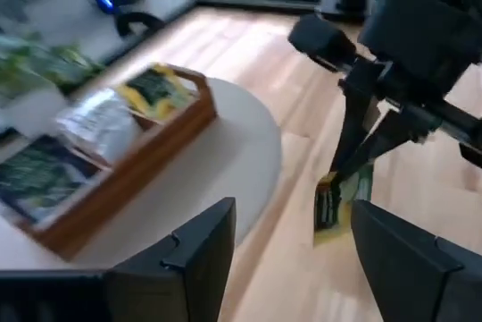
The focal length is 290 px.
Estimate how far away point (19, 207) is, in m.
0.261
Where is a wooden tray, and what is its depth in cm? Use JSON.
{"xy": [63, 233], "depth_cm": 26.0}
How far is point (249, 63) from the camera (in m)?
0.496
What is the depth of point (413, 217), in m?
0.276
